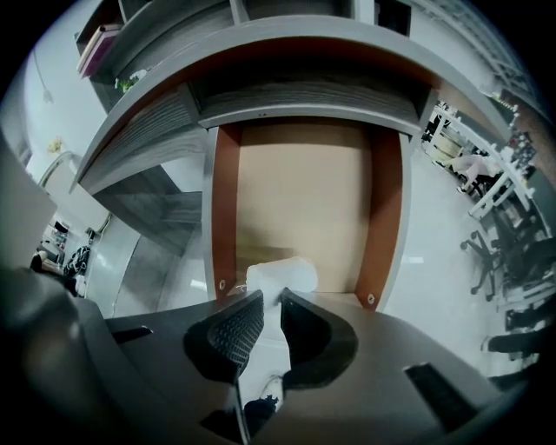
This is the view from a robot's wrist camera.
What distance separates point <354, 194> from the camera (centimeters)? Point <354, 194> sits about 14.3 cm away.
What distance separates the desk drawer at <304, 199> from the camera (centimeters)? The desk drawer at <304, 199> sits about 15.2 cm away.
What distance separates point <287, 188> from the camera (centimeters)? Point <287, 188> sits about 15.3 cm away.
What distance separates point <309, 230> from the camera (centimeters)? Point <309, 230> sits about 15.7 cm away.
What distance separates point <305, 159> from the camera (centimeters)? Point <305, 159> sits about 14.5 cm away.
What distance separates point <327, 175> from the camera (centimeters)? Point <327, 175> sits about 14.4 cm away.
